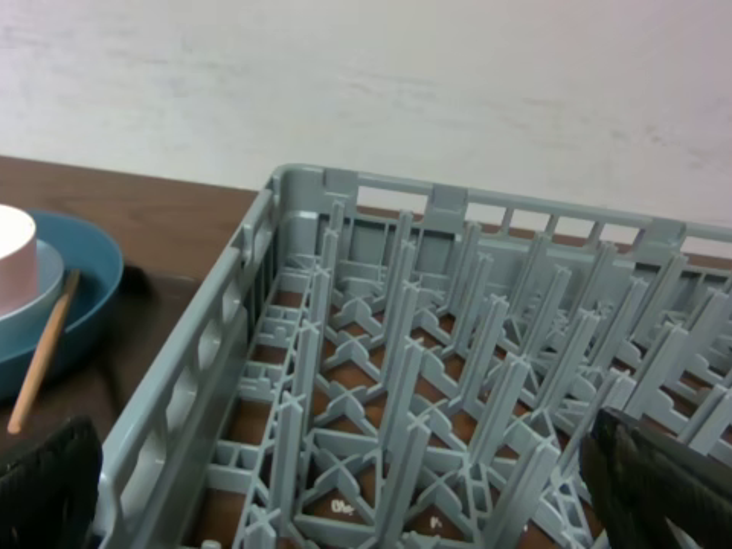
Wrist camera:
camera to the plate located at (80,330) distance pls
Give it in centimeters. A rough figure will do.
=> 28 centimeters
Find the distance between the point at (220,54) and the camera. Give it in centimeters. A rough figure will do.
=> 53 centimeters
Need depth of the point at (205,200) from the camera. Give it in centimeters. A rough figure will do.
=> 57 centimeters
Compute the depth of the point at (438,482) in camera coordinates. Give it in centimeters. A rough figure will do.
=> 26 centimeters
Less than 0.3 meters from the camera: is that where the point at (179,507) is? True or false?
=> true
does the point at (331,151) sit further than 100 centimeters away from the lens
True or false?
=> false
